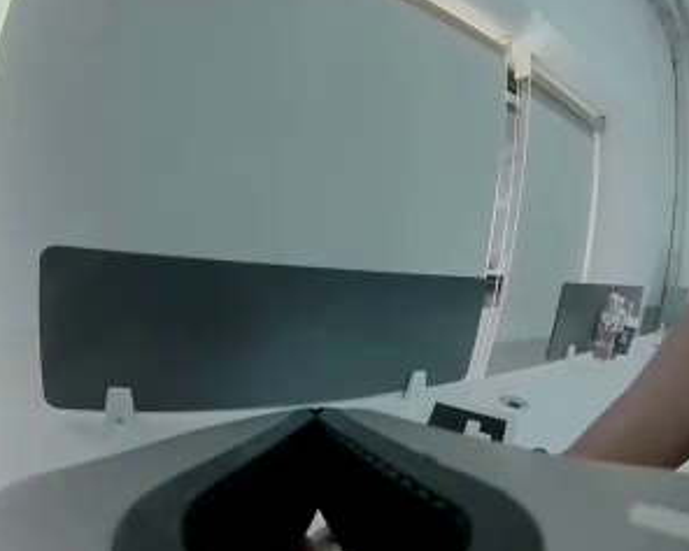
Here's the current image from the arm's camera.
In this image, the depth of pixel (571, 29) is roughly 94 cm.
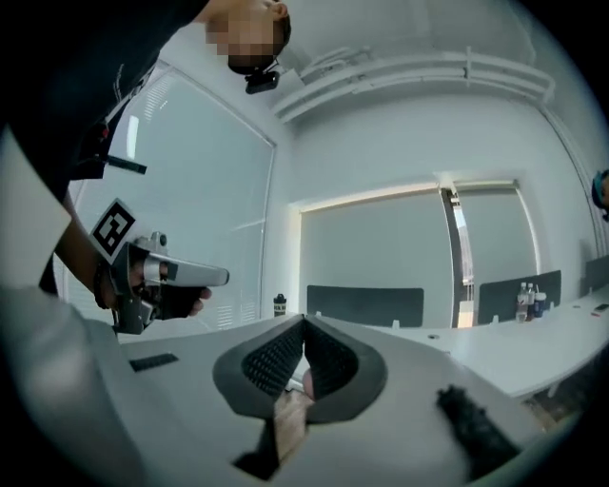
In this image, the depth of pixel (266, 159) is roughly 128 cm.
